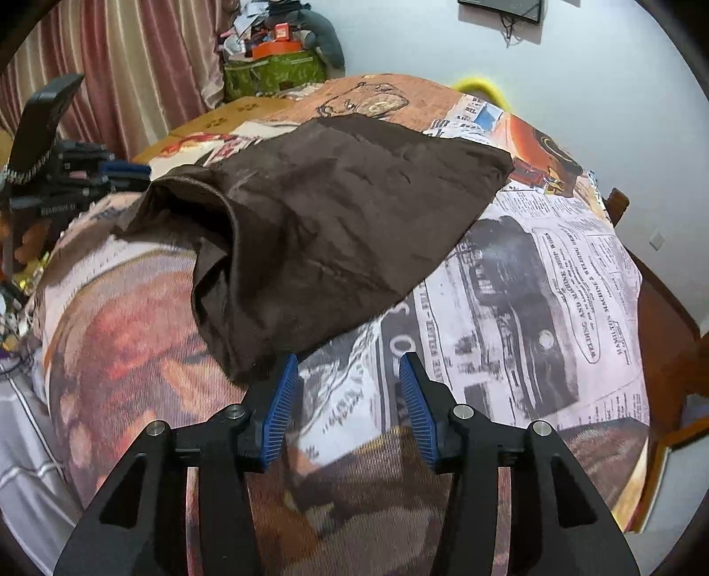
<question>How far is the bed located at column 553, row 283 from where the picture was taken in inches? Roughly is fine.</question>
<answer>7 in or so.</answer>
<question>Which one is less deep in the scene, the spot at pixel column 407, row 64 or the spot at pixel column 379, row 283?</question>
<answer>The spot at pixel column 379, row 283 is in front.</answer>
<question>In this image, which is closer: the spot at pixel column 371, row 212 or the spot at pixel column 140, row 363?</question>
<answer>The spot at pixel column 140, row 363 sits closer.</answer>
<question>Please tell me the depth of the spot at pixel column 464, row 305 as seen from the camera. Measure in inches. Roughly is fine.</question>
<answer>It's 7 in away.</answer>
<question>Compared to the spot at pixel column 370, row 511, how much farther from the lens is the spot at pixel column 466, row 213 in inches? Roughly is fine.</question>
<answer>5 in behind.</answer>
